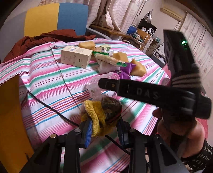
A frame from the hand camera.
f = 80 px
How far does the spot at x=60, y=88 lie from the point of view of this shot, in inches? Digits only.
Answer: 7.1
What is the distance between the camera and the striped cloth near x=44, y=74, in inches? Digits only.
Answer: 7.4
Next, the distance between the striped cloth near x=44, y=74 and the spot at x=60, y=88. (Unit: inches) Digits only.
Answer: 3.3
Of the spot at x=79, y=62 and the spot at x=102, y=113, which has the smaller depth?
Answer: spot at x=102, y=113
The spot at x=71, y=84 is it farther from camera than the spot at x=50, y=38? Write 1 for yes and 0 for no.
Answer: 0
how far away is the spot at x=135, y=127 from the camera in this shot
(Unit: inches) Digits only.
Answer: 7.0
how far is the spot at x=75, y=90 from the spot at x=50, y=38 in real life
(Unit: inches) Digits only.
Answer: 17.9
